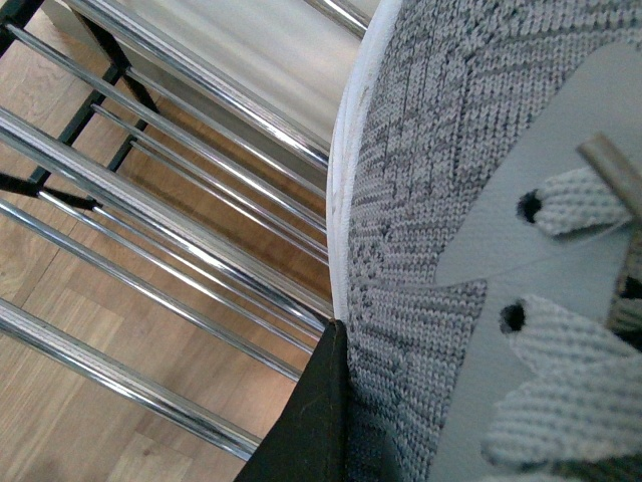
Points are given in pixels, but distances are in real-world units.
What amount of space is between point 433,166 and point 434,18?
32mm

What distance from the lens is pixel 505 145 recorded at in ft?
0.206

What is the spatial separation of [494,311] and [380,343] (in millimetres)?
24

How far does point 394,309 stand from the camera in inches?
2.95

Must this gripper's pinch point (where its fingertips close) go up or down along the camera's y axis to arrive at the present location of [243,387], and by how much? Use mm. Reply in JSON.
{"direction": "down", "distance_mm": 202}

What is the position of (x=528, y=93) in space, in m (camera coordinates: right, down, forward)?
(0.032, -0.024, 0.061)

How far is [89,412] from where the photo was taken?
0.601 metres

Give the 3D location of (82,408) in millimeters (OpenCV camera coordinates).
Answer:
(-360, 244, 600)

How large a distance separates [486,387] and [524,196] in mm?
29

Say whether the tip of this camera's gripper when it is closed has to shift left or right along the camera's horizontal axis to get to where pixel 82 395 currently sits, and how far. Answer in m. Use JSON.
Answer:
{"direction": "left", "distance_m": 0.370}

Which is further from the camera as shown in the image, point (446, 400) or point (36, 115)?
point (36, 115)

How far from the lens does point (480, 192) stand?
0.064 metres

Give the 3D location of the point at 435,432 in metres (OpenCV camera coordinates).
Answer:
(0.018, 0.029, 0.063)

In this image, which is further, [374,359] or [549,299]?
[374,359]

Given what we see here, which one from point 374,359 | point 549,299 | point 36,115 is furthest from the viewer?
point 36,115

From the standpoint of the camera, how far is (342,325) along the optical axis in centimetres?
9.5

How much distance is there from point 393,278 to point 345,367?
2.3cm

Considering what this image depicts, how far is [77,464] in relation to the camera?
1.949ft

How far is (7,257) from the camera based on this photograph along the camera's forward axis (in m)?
0.593

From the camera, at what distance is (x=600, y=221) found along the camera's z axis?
5.3 centimetres

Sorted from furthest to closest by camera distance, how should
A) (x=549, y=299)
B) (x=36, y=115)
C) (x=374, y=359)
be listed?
(x=36, y=115) > (x=374, y=359) > (x=549, y=299)

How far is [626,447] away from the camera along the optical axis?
4.6 cm

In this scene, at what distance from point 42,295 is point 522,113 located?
2.319 feet

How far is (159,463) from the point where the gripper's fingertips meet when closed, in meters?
0.655

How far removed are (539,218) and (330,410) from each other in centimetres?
4.5

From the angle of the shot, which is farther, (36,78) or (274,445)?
(36,78)

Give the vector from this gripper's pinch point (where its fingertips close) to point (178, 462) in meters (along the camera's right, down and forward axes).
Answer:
(-0.232, 0.315, 0.519)
